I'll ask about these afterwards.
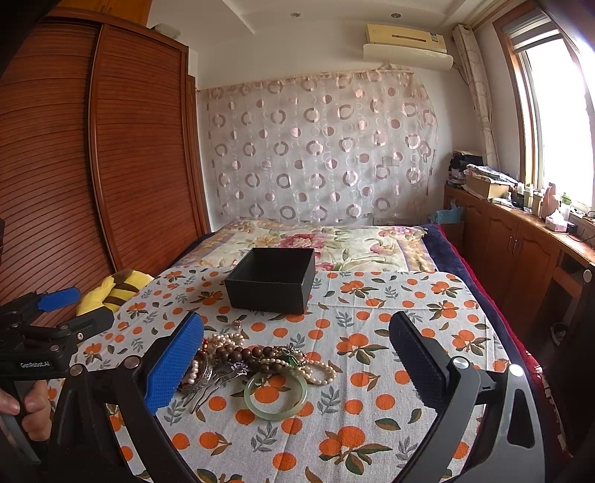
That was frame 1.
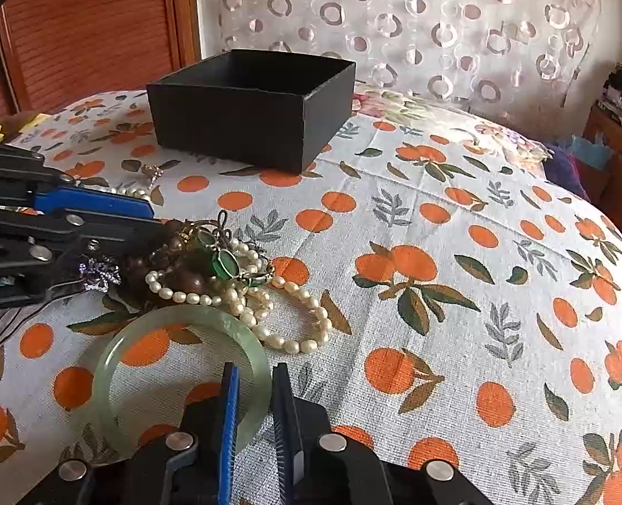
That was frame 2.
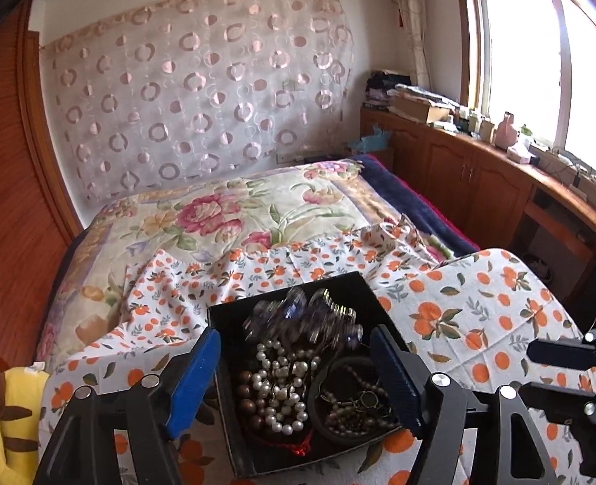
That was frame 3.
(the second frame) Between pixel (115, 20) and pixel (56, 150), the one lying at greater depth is pixel (115, 20).
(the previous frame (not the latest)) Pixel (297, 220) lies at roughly 0.2 meters from the camera.
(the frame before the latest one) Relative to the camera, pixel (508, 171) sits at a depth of 0.3 meters.
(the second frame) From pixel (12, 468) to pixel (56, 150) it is 0.3 meters.
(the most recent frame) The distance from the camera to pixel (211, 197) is 1.1 meters.
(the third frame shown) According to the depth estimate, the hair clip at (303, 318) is 0.2 meters from the camera.
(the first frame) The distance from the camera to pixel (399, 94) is 1.6 meters.
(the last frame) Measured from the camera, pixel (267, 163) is 2.0 meters away.
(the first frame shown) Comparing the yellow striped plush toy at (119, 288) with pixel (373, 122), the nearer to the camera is the yellow striped plush toy at (119, 288).
